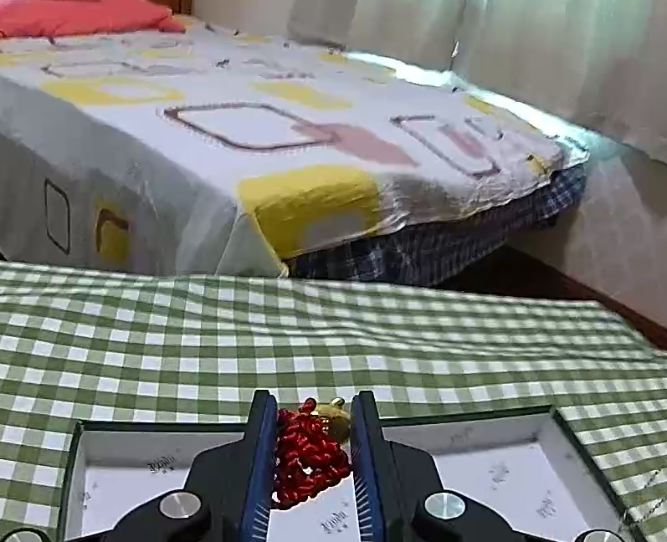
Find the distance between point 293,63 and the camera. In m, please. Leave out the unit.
1.509
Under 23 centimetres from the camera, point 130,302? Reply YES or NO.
NO.
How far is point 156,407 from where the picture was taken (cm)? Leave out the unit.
32.8
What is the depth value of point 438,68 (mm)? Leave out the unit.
1782
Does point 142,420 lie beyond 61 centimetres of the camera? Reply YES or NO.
NO.
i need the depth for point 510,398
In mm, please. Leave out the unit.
407
